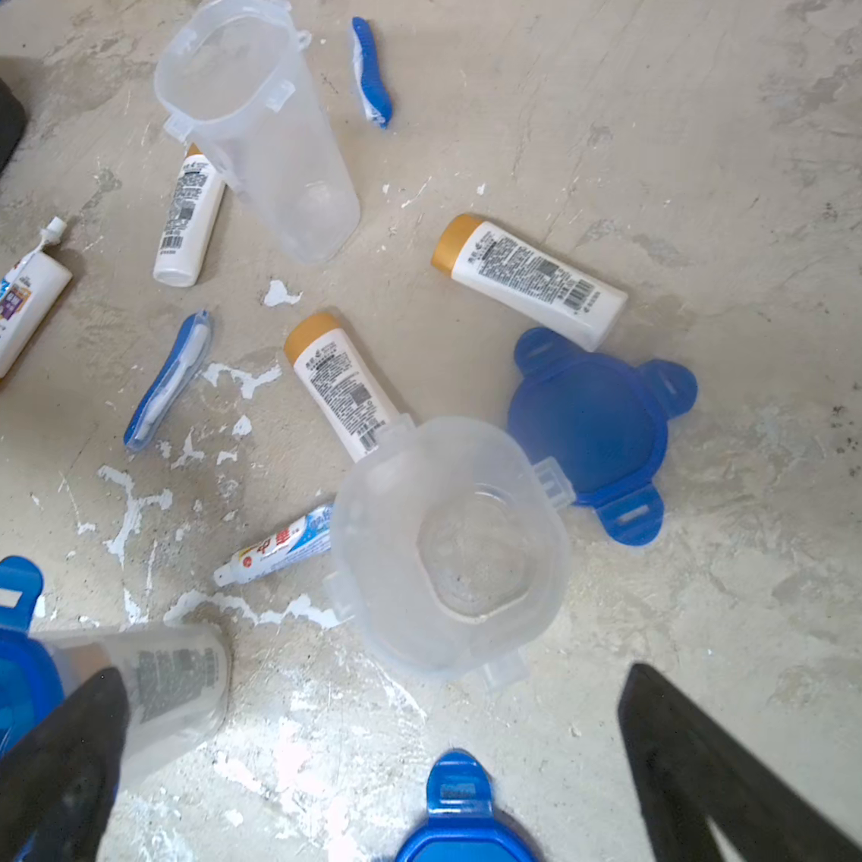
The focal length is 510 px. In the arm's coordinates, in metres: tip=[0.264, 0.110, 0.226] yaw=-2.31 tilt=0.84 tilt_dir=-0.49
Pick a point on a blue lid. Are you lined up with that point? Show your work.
Blue lid: at (593, 408)
Where the gripper would land if lowered straight down: (471, 635)
Error right in the picture ≈ 0.078 m
Error up in the picture ≈ 0.117 m
Picture right, in the arm's axes = (cos(yaw), sin(yaw)) = (cos(-2.31), sin(-2.31)) = (-0.674, -0.739)
Picture up, in the arm's axes = (-sin(yaw), cos(yaw)) = (0.739, -0.674)
Move = error right × picture right + error up × picture up = 0.078 × (-0.674, -0.739) + 0.117 × (0.739, -0.674) = (0.034, -0.137) m
Goal = tip + move = (0.264, 0.110) + (0.034, -0.137) = (0.298, -0.027) m
Distance to move = √(0.034² + (-0.137)²) = 0.141 m
Lined up (within 0.02 m)? 0.141 ≥ 0.02, so no
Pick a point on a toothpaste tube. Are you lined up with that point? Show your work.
Toothpaste tube: at (304, 537)
Where the gripper would land if lowered straight down: (471, 635)
Error right in the picture ≈ -0.097 m
Error up in the picture ≈ 0.051 m
Picture right, in the arm's axes = (cos(yaw), sin(yaw)) = (cos(-2.31), sin(-2.31)) = (-0.674, -0.739)
Picture up, in the arm's axes = (-sin(yaw), cos(yaw)) = (0.739, -0.674)
Move = error right × picture right + error up × picture up = -0.097 × (-0.674, -0.739) + 0.051 × (0.739, -0.674) = (0.103, 0.037) m
Goal = tip + move = (0.264, 0.110) + (0.103, 0.037) = (0.367, 0.147) m
Distance to move = √(0.103² + 0.037²) = 0.109 m
Lined up (within 0.02 m)? 0.109 ≥ 0.02, so no
